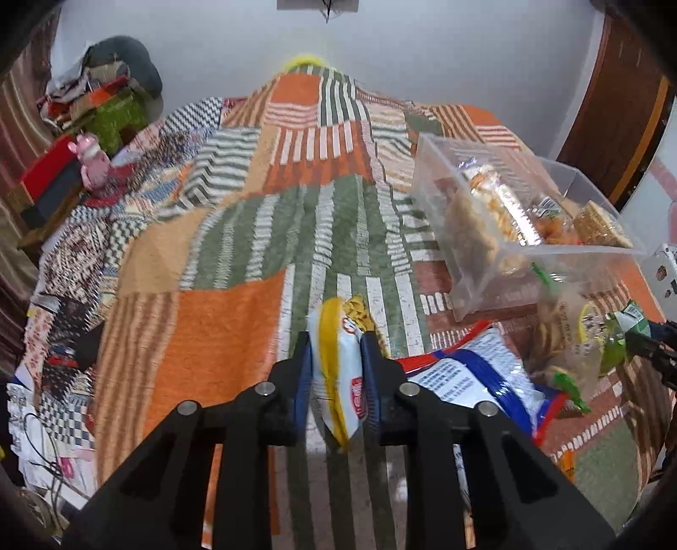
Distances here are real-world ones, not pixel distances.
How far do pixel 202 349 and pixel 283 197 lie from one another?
0.564ft

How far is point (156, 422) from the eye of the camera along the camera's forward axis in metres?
0.126

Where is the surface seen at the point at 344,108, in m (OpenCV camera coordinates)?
(0.011, -0.363, 0.489)

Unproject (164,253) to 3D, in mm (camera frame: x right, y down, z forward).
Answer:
(-186, -22, 230)

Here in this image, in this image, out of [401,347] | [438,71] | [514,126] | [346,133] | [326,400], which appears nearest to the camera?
[326,400]

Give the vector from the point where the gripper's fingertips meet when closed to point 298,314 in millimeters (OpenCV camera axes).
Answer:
(-27, -8, 36)

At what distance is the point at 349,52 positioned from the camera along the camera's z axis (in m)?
1.034

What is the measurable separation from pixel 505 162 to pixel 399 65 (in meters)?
1.395

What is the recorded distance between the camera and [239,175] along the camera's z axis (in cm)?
38.5

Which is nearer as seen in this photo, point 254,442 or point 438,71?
point 254,442

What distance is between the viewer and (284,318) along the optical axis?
0.533 ft

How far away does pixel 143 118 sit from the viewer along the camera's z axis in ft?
3.268

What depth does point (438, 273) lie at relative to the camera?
8.14 inches

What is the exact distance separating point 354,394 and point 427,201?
0.624 ft

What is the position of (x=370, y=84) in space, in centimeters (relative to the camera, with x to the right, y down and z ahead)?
(17.5, -109.8, 121.0)

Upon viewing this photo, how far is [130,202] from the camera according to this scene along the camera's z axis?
1.358 feet

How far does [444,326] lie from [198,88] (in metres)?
1.653

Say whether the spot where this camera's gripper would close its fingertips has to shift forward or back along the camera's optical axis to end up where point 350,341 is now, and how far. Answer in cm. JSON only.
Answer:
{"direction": "back", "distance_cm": 2.1}

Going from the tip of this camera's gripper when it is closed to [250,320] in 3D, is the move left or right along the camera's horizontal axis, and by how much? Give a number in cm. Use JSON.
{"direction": "left", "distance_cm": 6.3}

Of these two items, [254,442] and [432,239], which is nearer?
[254,442]

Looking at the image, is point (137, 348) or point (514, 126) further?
point (514, 126)

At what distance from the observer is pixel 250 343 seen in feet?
0.525

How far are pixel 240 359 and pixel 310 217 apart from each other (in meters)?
0.129

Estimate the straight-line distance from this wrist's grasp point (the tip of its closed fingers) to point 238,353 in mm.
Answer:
79

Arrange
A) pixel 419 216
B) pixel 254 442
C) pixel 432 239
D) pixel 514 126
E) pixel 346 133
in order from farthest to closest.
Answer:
pixel 514 126, pixel 346 133, pixel 419 216, pixel 432 239, pixel 254 442

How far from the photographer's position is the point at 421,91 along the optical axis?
49.26 inches

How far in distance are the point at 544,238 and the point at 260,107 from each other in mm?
579
